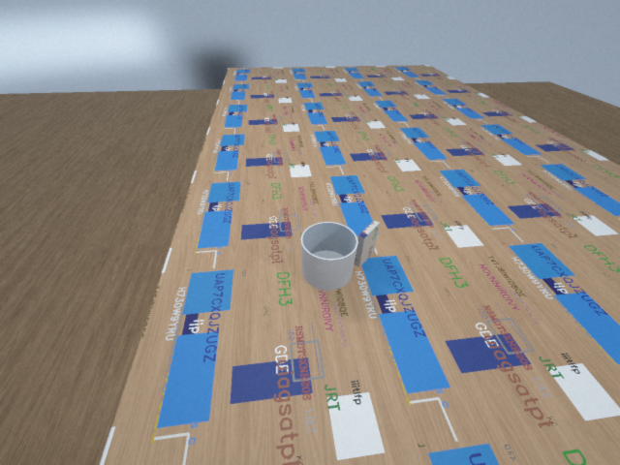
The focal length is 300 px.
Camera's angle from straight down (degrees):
49°
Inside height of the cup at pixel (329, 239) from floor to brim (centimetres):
5 cm
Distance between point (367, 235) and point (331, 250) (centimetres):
7 cm
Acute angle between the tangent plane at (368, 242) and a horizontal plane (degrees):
89°
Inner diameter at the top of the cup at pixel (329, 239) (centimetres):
7 cm
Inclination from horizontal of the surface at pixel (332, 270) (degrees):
88°
